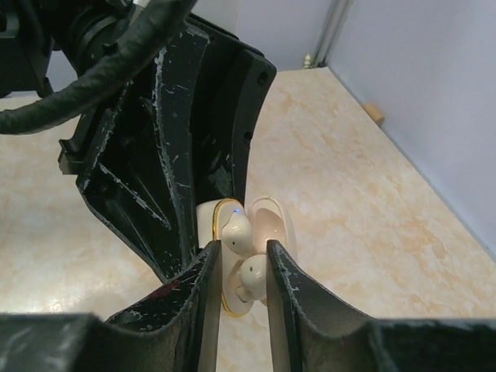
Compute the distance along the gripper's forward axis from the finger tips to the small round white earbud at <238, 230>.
Roughly 0.008 metres ahead of the tips.
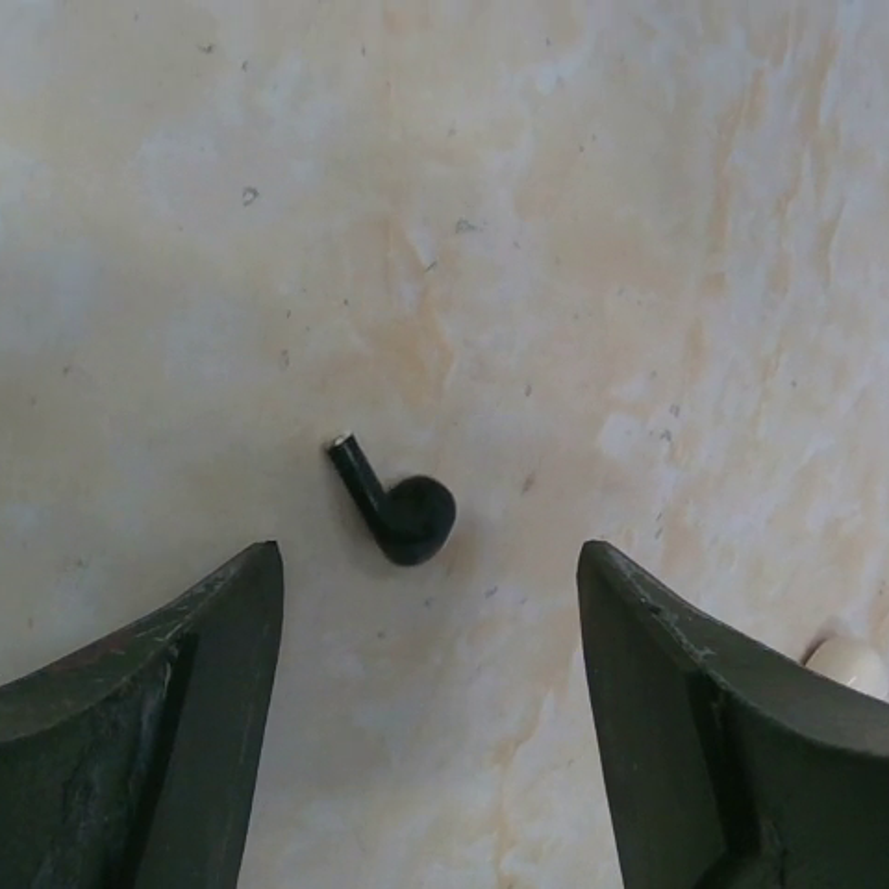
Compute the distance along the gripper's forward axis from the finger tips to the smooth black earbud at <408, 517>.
Roughly 0.016 metres ahead of the tips.
